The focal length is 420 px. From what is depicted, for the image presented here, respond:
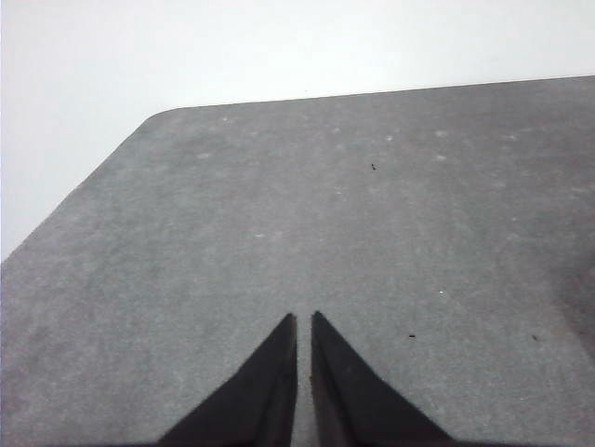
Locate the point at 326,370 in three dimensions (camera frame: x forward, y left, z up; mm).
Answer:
(90, -5, -31)

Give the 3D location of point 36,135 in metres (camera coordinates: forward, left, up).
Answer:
(0.748, 0.472, 0.156)

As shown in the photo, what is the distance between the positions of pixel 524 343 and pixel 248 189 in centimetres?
30.1

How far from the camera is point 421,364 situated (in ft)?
0.819

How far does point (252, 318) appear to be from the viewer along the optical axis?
0.967 feet

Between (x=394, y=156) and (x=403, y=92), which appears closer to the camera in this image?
(x=394, y=156)

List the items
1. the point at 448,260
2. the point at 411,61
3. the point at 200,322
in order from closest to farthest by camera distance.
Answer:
the point at 200,322
the point at 448,260
the point at 411,61

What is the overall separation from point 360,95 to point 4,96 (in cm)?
59.8

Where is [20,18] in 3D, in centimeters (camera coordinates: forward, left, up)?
(64.6, 43.6, 31.6)

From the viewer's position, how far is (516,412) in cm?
21.9

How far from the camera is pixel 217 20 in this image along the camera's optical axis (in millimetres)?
652

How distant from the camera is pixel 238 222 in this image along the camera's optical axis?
0.404 metres

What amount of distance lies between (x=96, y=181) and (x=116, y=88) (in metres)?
0.269

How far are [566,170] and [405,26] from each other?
0.354 metres

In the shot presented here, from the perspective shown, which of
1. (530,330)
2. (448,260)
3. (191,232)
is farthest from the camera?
(191,232)

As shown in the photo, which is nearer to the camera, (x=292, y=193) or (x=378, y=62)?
(x=292, y=193)

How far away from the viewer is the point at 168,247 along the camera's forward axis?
0.379 metres

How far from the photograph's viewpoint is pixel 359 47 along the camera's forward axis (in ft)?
2.206

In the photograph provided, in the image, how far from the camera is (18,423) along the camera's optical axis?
0.241 metres

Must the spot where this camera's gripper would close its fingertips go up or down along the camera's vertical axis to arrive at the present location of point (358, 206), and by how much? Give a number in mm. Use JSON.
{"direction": "up", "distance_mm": 47}

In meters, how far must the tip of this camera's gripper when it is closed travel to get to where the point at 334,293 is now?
0.187

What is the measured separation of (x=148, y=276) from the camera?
13.61 inches

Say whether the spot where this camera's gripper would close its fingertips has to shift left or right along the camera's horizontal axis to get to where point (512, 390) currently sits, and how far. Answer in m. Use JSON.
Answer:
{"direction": "right", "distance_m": 0.112}

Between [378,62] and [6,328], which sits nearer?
[6,328]

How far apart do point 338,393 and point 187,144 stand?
554 millimetres

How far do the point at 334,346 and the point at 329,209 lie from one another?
313 mm

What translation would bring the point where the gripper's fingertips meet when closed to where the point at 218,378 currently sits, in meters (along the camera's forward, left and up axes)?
(0.132, 0.053, -0.064)
